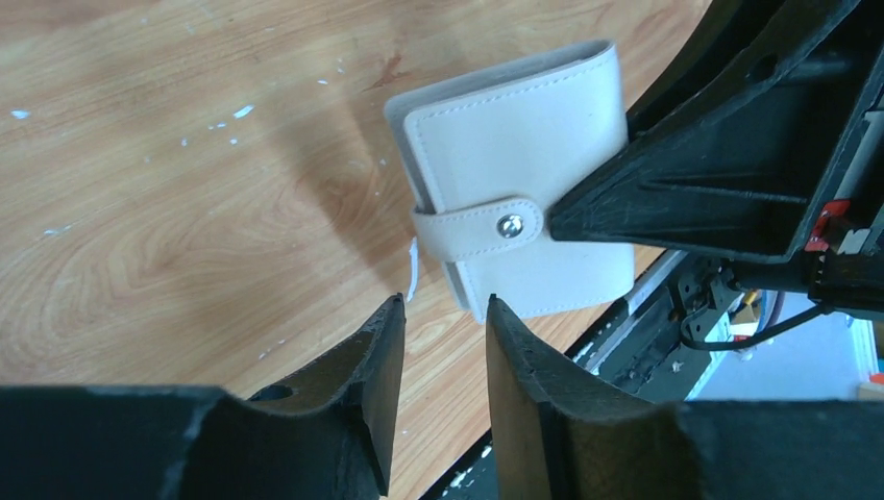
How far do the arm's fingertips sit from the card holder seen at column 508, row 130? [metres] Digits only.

0.061

